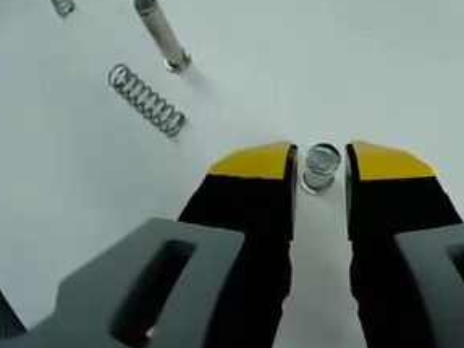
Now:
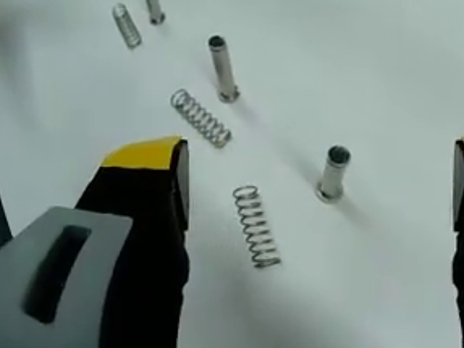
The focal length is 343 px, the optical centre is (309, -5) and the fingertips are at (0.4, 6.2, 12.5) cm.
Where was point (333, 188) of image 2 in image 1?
[320, 181]
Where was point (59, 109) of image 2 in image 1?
out of view
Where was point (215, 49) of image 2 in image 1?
[144, 12]
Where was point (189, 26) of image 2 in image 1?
out of view
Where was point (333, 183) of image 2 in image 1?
[319, 179]
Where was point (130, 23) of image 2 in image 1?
out of view
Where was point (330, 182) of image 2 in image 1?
[315, 178]
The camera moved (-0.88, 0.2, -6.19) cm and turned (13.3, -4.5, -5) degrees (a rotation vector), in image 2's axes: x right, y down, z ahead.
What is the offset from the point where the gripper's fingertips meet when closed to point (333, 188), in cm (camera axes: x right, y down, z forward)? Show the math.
Same point in image 1: (320, 181)
Lens distortion: significant, but it mostly cancels in the depth
Corrected for the turn = (320, 181) rotated by (-13.3, 4.5, 5) degrees = (328, 304)
Disparity in y = 304 - 188 = 116 px
Pixels from centre = 304 - (-5) = 309 px
Depth = (focal length * move down - pixels from centre * move ahead) / disparity = (343 * 0.2 - 309 * (-6.19)) / 116 = (68.6 - (-1912.71)) / 116 = 1981.31 / 116 = 17.1 cm
Right of the camera: about 1.4 cm
Down from the camera: about 10.9 cm
Offset = (right, down, depth) - fingertips = (1.4, 10.9, 17.1) - (0.4, 6.2, 12.5) = (1.0, 4.7, 4.6) cm
If I closed now, would that point be between the fingertips? no
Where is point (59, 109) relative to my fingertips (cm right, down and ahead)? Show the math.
Same point in image 1: out of view, so can't triangulate
Depth: about 21.5 cm
Right of the camera: about -20.6 cm
Down from the camera: about 9.3 cm
Offset = (right, down, depth) - fingertips = (-20.6, 9.3, 21.5) - (0.4, 6.2, 12.5) = (-21.0, 3.1, 9.0) cm
If I closed now, would that point be between the fingertips? no
